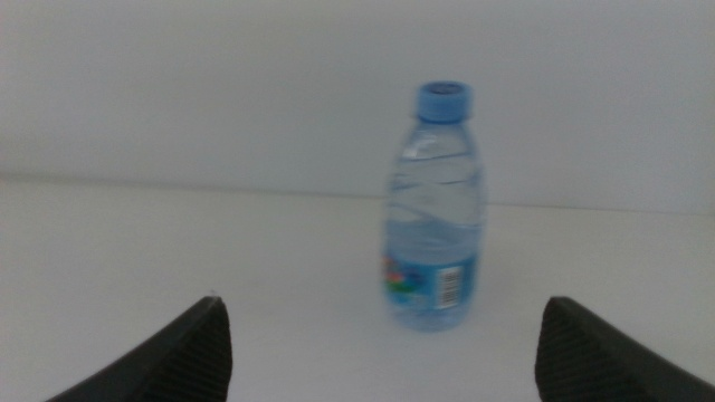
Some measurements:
Prompt: If we only count the gripper's forward direction, how far is the bottle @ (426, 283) from the fingertips, in m? A rough figure will do.
Response: 0.20

Prompt: Move the jaws to point at the blue cap: how far each way, in m? A rough figure will do.
Response: 0.05 to the right and 0.03 up

Prompt: Looking at this photo, what's the depth of the blue cap, in m? A rough figure will do.
Response: 0.30

Prompt: to reach the bottle do the jaws go right? Write 1 for yes and 0 for no.
Response: 1

